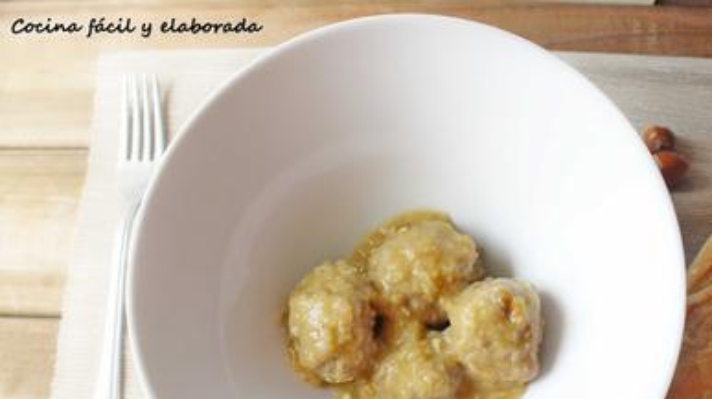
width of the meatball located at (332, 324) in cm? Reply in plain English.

The width of the meatball located at (332, 324) is 5.6cm.

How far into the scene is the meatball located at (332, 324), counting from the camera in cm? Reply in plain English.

The camera's distance to the meatball located at (332, 324) comes out to 63.0cm.

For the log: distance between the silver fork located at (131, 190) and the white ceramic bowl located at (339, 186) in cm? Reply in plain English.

The direct distance between the silver fork located at (131, 190) and the white ceramic bowl located at (339, 186) works out to 12.1cm.

